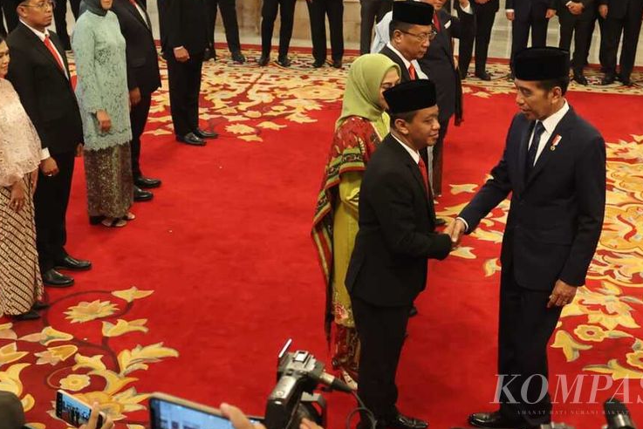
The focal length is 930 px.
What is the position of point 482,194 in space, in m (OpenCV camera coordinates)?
(0.64, -0.08, 3.68)

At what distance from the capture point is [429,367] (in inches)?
166

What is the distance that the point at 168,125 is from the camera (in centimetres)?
775

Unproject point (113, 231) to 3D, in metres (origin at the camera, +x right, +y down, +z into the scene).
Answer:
(-1.25, 0.10, 5.65)

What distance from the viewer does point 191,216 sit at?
5.88 metres

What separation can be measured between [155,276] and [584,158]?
104 inches

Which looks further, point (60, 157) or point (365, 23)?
point (365, 23)

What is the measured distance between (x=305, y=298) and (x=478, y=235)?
1373 mm

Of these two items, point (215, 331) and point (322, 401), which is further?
point (215, 331)

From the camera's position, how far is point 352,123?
12.2 ft

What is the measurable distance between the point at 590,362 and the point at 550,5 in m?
5.80

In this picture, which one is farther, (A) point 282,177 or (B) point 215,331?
(A) point 282,177

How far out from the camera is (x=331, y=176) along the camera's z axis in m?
3.70

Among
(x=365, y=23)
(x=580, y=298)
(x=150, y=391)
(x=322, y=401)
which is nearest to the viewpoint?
(x=322, y=401)

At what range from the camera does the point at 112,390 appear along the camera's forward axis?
4.01 meters

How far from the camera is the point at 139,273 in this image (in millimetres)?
5116

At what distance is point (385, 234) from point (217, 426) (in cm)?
166

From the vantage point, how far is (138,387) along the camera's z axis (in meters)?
4.04

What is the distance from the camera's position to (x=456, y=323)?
461 centimetres

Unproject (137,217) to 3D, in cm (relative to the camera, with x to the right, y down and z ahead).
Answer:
(-115, 2, 586)

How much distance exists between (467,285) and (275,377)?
4.56 ft

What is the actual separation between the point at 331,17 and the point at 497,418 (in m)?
6.84

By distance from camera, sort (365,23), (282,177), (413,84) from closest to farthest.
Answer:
(413,84) → (282,177) → (365,23)
